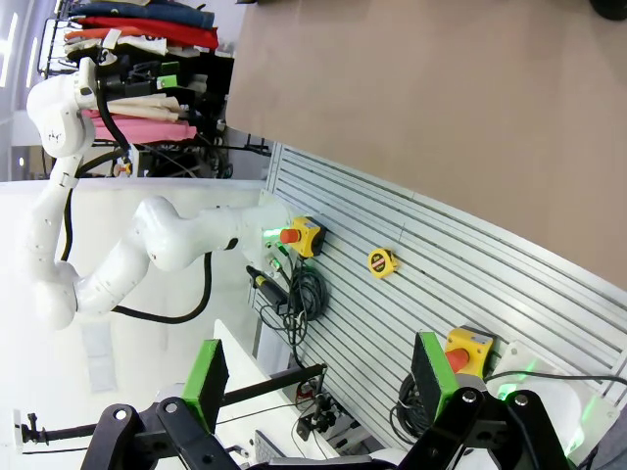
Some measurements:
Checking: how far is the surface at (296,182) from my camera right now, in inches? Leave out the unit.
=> 38.1
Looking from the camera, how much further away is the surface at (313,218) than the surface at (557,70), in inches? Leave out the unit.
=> 23.6
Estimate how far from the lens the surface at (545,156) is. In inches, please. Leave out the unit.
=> 13.8
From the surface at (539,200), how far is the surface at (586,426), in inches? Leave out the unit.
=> 15.0
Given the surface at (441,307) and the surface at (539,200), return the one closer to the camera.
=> surface at (539,200)
